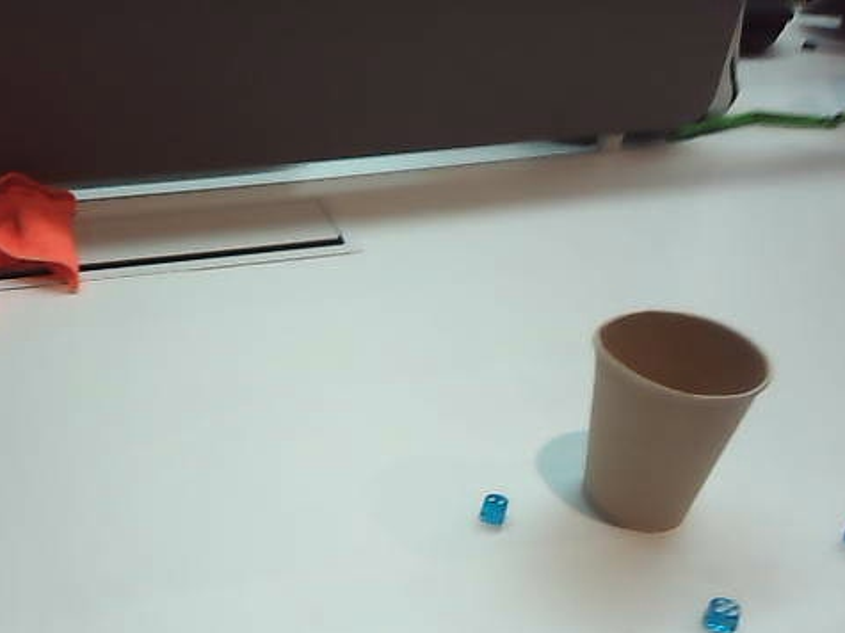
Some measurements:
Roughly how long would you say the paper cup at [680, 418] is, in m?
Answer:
0.106m.
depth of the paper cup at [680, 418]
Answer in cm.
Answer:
35.5cm.
